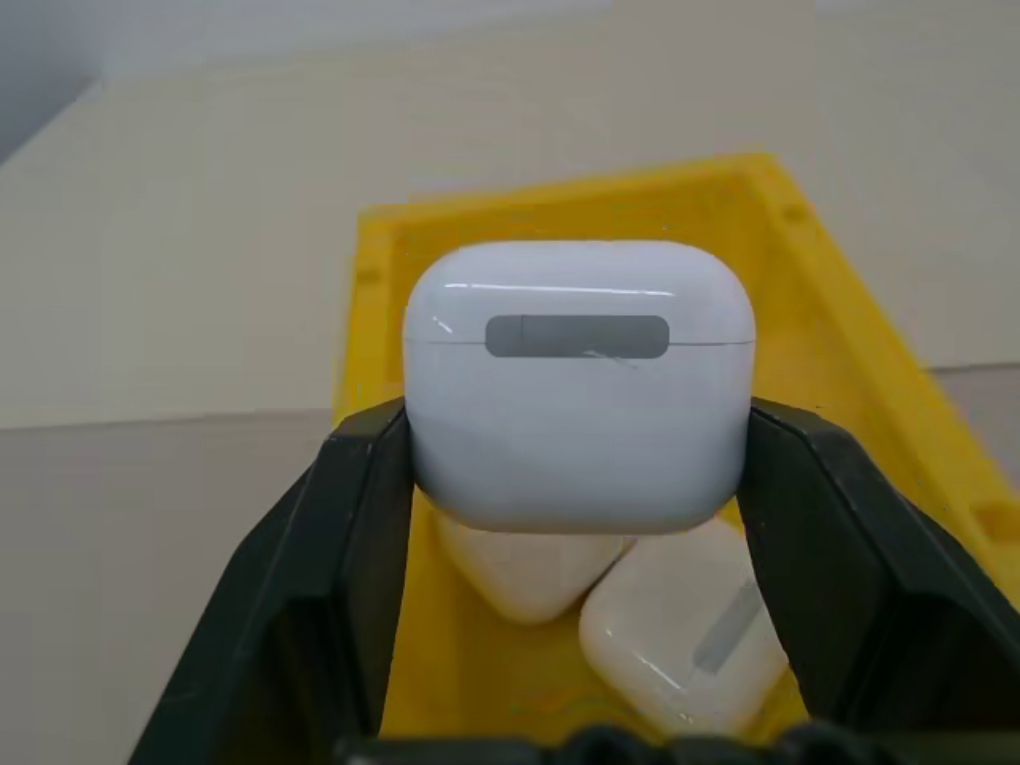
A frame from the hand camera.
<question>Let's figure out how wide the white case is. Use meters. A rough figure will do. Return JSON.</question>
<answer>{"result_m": 0.05}</answer>
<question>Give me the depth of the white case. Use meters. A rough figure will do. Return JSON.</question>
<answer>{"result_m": 0.08}</answer>
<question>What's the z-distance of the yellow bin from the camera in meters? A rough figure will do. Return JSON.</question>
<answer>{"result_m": 0.13}</answer>
